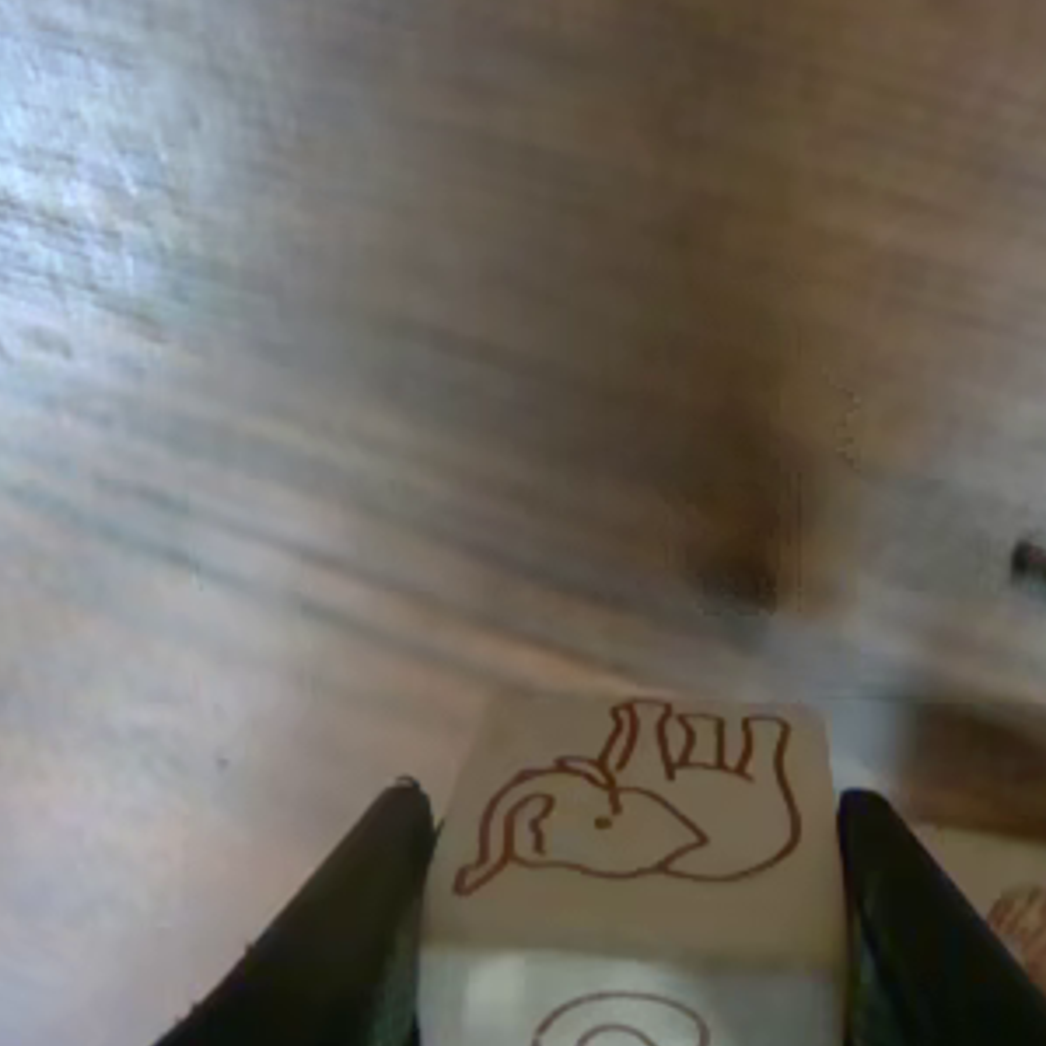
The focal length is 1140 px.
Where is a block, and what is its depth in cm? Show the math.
Pixel: (631, 921)
Endpoints: (428, 881), (837, 881)
Apparent size = 837 − 428 = 409 px
Actual size ≈ 2.8 cm
Distance = focal length × actual size / apparent size = 1140 × 2.8 / 409 = 7.8 cm
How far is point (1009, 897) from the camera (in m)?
0.12
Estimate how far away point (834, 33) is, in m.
0.07
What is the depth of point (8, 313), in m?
0.11
